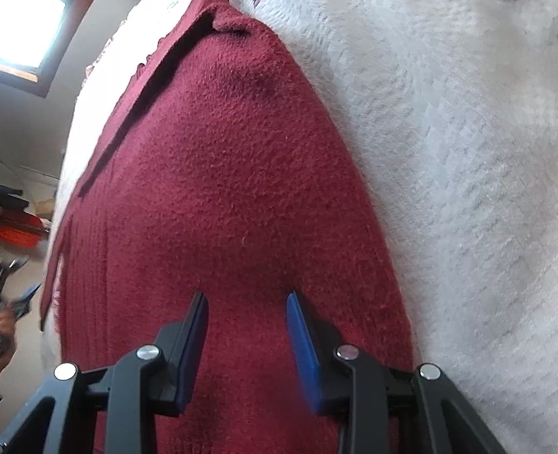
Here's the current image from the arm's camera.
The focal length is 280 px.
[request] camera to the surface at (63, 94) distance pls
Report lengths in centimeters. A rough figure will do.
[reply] 159 centimeters
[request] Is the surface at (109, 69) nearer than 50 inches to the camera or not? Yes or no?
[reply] yes
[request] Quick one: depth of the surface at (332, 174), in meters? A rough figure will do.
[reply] 0.11 meters
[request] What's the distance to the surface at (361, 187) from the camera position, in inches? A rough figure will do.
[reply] 4 inches
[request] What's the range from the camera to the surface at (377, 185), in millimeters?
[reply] 95 millimeters
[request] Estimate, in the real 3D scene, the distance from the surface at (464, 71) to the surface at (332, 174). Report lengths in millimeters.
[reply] 70 millimeters
